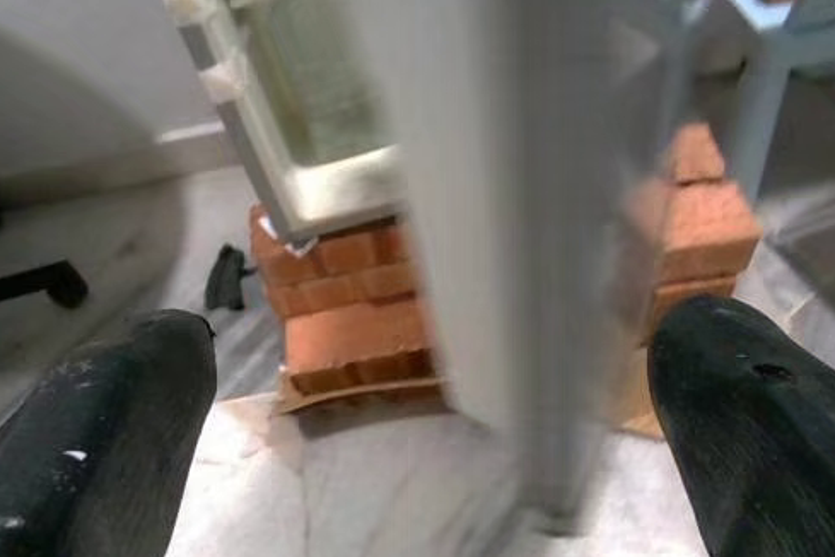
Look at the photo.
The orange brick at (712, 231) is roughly 9.6 cm across.
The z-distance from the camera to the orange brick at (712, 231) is 75.1 cm.
